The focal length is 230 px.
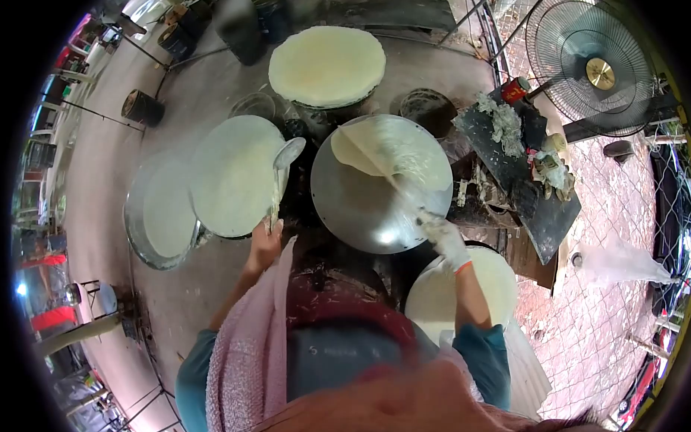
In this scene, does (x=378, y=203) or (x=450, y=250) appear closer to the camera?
(x=450, y=250)

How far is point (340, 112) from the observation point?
0.743m

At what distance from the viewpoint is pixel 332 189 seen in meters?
0.611

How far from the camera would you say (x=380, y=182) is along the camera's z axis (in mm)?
591

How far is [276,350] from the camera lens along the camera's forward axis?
0.586 ft

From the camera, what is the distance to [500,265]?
0.566 m

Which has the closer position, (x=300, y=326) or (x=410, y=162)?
(x=300, y=326)

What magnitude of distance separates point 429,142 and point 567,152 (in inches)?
41.09

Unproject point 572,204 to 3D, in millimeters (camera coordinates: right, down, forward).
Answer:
(881, -69, 565)

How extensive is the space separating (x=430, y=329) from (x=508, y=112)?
0.708 meters

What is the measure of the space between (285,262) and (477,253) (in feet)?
1.730

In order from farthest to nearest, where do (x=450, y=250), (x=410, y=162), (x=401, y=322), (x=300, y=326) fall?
(x=410, y=162) > (x=450, y=250) > (x=401, y=322) > (x=300, y=326)

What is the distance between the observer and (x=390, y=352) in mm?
239

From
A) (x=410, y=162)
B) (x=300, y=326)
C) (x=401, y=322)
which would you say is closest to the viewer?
(x=300, y=326)

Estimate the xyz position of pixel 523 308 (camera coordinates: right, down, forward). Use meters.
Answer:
(1.443, 0.737, 1.341)

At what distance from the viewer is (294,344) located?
0.232 metres

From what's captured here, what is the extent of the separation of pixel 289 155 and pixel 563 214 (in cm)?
95.3

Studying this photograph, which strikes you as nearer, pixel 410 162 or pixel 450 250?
pixel 450 250

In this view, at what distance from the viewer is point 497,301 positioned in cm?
59.4

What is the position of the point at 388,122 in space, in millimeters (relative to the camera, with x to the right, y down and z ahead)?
(116, -265, 599)

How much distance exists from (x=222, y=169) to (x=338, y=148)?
361 millimetres

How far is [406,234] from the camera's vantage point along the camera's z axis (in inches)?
23.49

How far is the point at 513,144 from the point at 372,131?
45.4 centimetres
